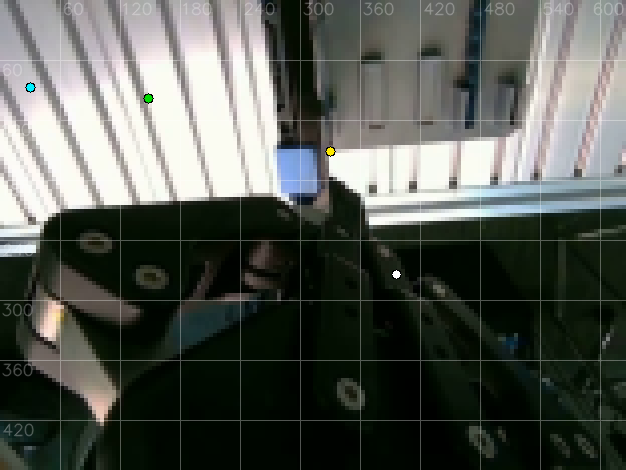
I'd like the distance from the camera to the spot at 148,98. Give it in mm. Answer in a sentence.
The distance from the camera to the spot at 148,98 is 338mm.
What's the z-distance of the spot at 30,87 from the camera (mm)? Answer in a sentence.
The distance between the lens and the spot at 30,87 is 333mm.
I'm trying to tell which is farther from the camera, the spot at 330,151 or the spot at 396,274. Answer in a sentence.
Ranking the spot at 330,151 and the spot at 396,274 by depth, the farther comes out as the spot at 330,151.
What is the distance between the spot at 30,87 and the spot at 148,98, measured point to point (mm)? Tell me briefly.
Straight-line distance, the spot at 30,87 to the spot at 148,98: 101mm.
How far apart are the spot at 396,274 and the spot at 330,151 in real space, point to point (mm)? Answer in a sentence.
The segment joining the spot at 396,274 and the spot at 330,151 has a length of 260mm.
